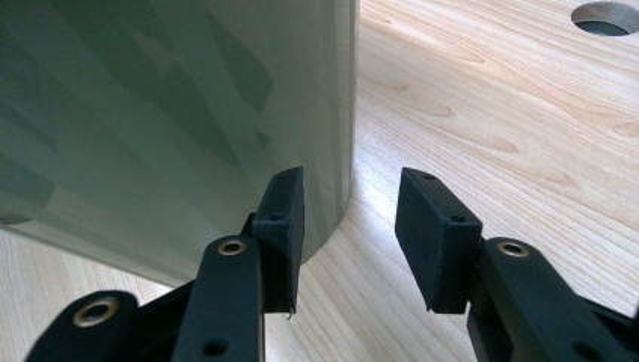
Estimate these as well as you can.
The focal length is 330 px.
Find the depth of the point at (514, 110). No need to be exact. Tell me briefly.
Answer: Estimated at 23 cm.
I'd like the distance from the camera to the point at (287, 300). No need to be exact. Tell me briefly.
Answer: Approximately 8 cm.
The point at (345, 296) is how far from the camera? No need to be exact. Tell me briefly.
Answer: 18 cm or so.
Say how far the point at (279, 192) is from the point at (436, 284). No need to be exact. Tell me briefly.
Answer: About 5 cm.
Has the point at (493, 55) got more than 50 cm of space between it and the camera? Write 1 for yes and 0 for no.
Answer: 0
How far is the point at (430, 236) from where the picture was taken? No need to be exact. Tell me briefly.
Answer: Somewhere near 8 cm.
